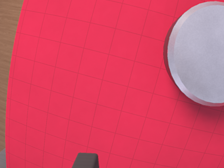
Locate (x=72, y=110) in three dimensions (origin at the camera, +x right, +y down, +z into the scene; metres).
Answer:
(-0.039, 0.026, 0.192)

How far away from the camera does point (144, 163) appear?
192mm

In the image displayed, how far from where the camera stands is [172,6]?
0.162 meters

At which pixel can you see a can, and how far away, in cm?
(213,54), 13.2 cm

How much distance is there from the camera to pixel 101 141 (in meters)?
0.194

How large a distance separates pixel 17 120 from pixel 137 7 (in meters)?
0.176

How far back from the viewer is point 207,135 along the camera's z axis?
0.178 metres

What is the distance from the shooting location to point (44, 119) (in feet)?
0.650

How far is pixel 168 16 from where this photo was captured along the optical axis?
16.4 centimetres

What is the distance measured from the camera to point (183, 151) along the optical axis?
185mm

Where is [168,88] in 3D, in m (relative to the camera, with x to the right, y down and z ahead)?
(0.052, 0.005, 0.176)

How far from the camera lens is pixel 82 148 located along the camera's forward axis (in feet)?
0.651
